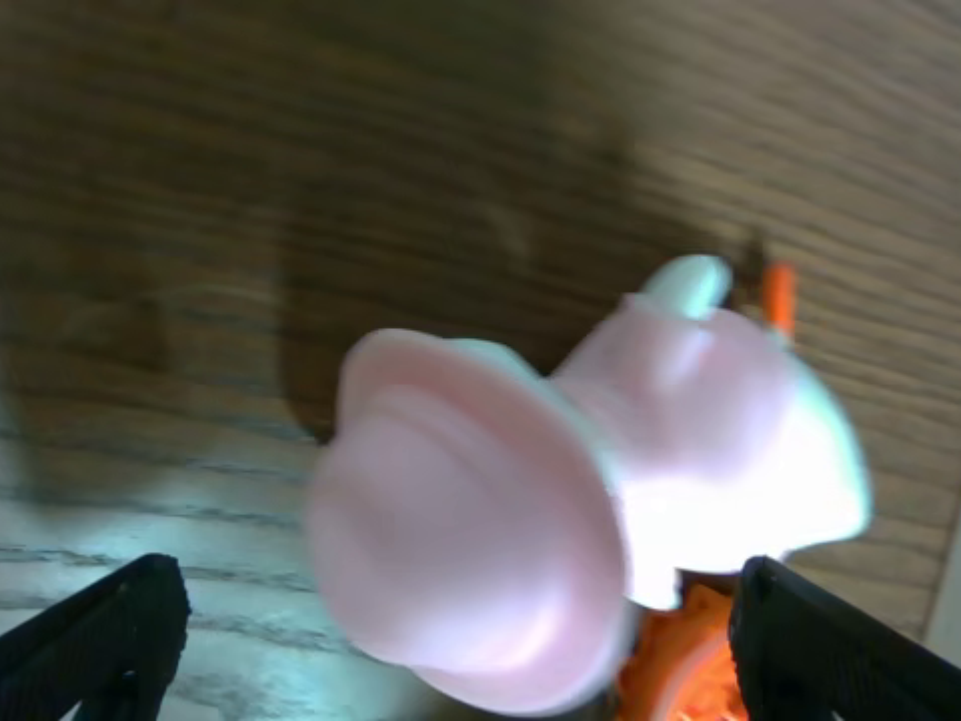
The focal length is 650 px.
Input: How far off is the pale pink toy located at (525, 493) from the hand's fingertips, in cm? A rough figure will do.
Output: 2 cm.
